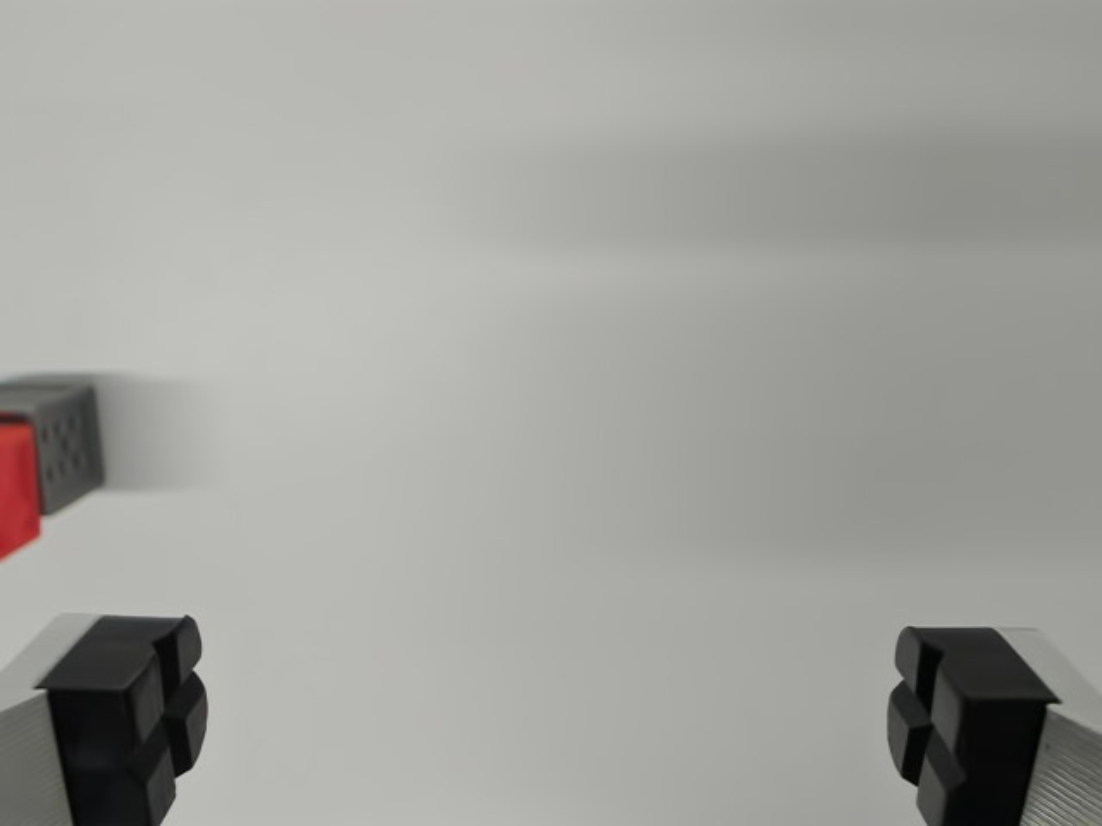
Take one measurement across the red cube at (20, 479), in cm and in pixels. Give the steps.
Actual size ≈ 5.8 cm
Opposite edges: (20, 420), (20, 548)
Apparent size = 548 − 420 = 128 px
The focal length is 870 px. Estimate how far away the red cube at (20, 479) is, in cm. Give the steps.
Depth = focal length × actual size ÷ apparent size = 870 × 5.8 ÷ 128 = 39.4 cm
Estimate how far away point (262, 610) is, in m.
0.48
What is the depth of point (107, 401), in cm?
45.4
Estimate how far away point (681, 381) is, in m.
0.45
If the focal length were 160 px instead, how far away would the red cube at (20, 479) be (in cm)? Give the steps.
Depth = focal length × actual size ÷ apparent size = 160 × 5.8 ÷ 128 = 7.2 cm
